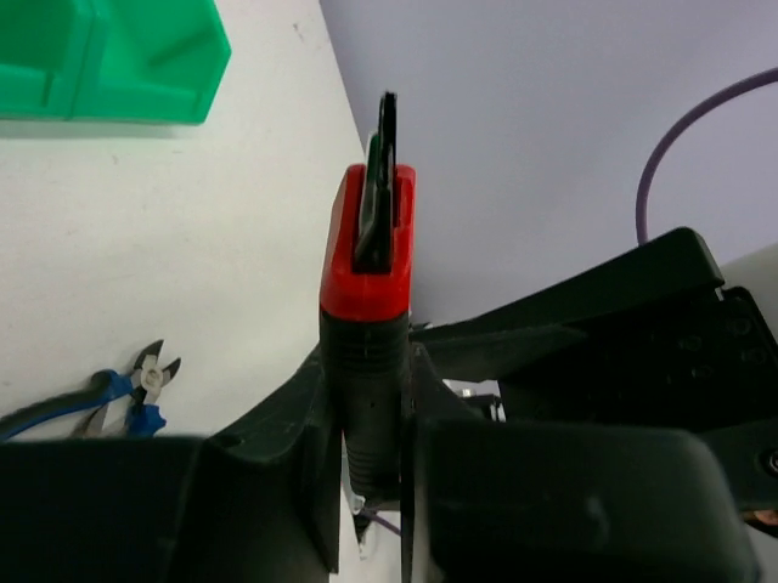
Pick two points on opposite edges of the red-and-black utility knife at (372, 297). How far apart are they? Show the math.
True span ~ 1.7 cm
Opposite edges: (320, 296), (408, 299)
Span in pixels = sqrt((408 - 320)**2 + (299 - 296)**2) = 88 px
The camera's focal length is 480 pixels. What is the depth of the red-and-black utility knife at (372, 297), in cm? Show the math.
Depth = focal length * true span / span in pixels = 480 * 1.7 / 88 = 9.3 cm
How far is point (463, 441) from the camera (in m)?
0.033
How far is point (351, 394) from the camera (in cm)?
10.0
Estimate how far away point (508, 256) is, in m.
0.771
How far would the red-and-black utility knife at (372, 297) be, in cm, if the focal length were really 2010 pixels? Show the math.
Depth = focal length * true span / span in pixels = 2010 * 1.7 / 88 = 38.8 cm
